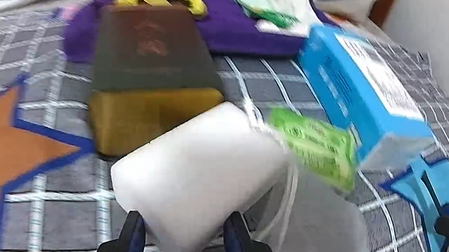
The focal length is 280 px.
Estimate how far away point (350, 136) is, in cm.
19.5
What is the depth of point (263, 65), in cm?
27.7
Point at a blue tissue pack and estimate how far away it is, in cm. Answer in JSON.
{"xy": [360, 92], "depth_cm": 18.9}
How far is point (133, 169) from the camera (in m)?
0.114
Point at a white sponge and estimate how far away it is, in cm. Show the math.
Location: (211, 167)
Edge pixels: (163, 134), (233, 211)
Size in pixels = √((233 - 163)² + (211 - 134)²) = 104 px
True size ≈ 4.8 cm
Distance from the camera = focal length · true size / size in pixels = 280 · 4.8 / 104 = 12.9 cm
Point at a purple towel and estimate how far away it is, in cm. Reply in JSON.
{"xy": [226, 28], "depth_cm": 25.0}
